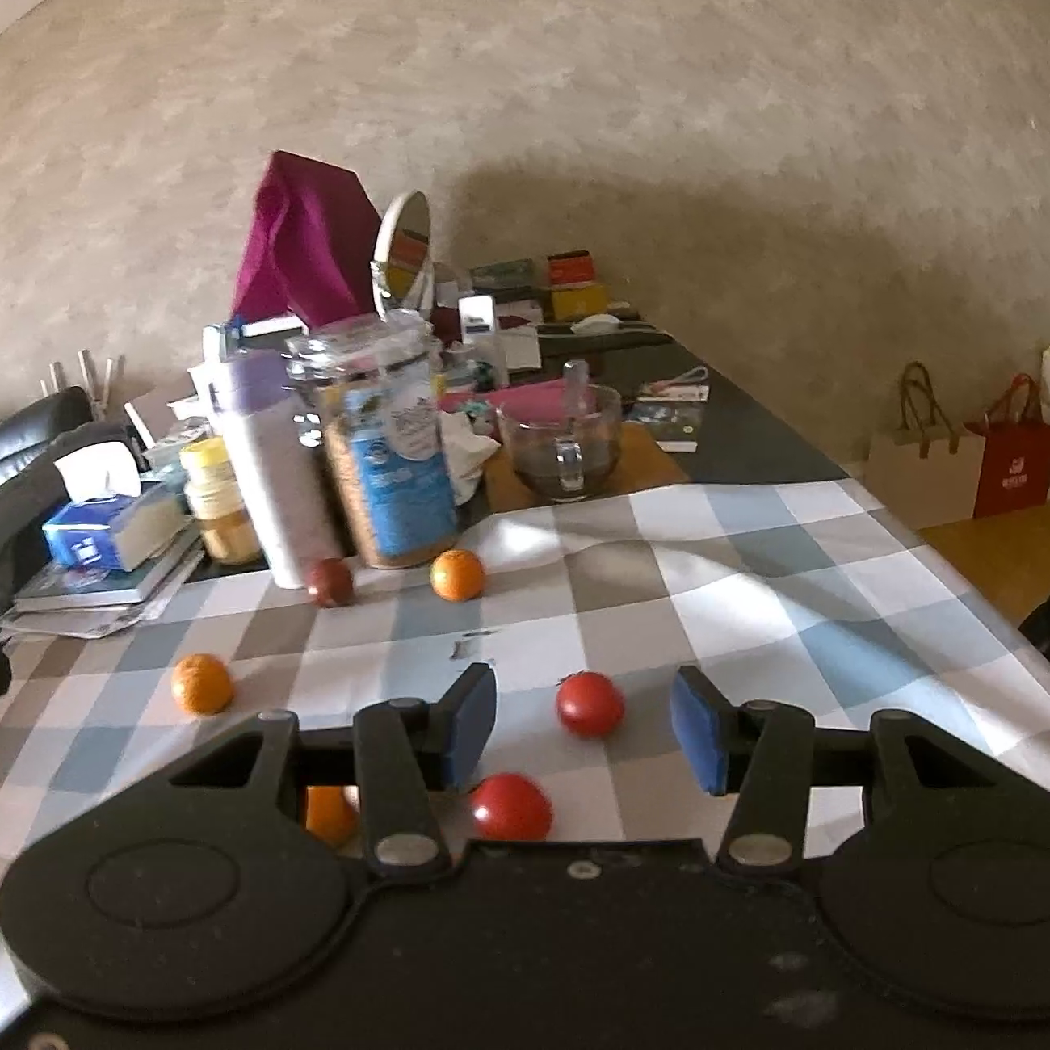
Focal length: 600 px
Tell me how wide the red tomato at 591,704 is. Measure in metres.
Best guess: 0.036 m.
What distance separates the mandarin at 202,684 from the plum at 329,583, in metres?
It's about 0.125 m.
